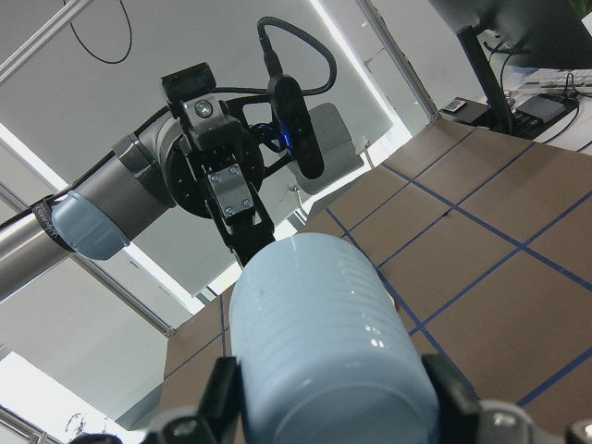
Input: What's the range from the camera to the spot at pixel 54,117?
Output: About 2.003m.
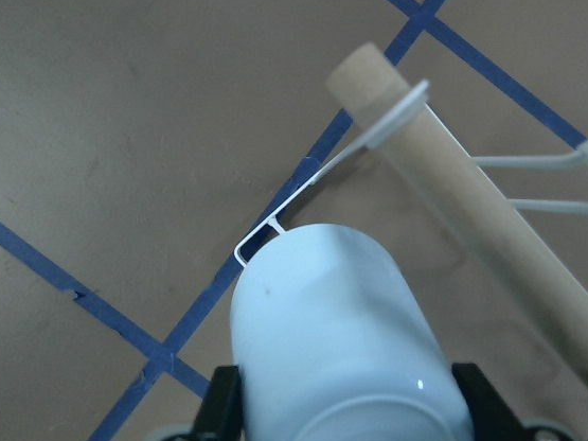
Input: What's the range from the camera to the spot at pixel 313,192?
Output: About 0.273m.
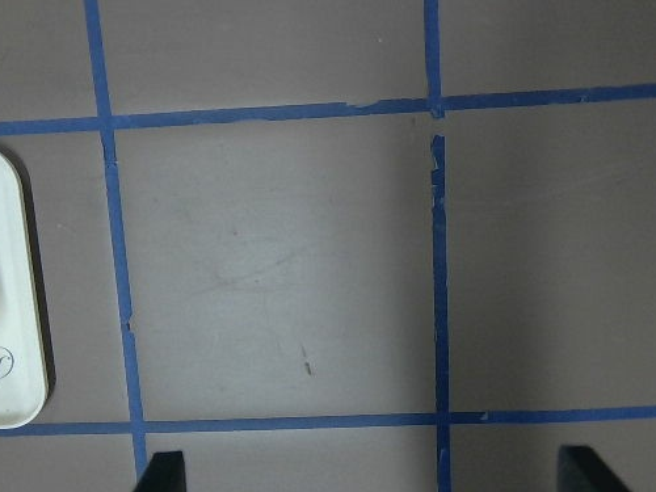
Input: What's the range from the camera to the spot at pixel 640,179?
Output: About 0.438m.
